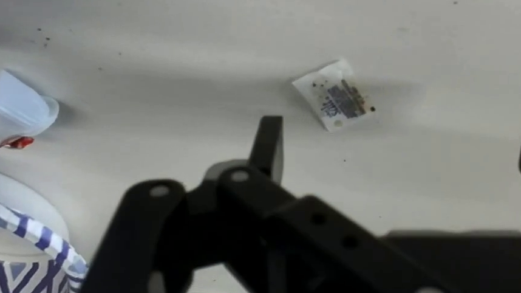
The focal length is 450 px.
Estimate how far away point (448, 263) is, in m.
0.087
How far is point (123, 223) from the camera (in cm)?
9.7
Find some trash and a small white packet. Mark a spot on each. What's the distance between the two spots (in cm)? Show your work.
Trash: pixel (8, 114), depth ≈ 19.5 cm
Small white packet: pixel (340, 105), depth ≈ 21.1 cm
Gap across the image ≈ 14.6 cm
Depth gap = 21.1 - 19.5 = 1.6 cm
Straight-line distance = sqrt(gap across the image^2 + depth gap^2) = sqrt(14.6^2 + 1.6^2) = 14.7 cm
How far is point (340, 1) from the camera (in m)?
0.175
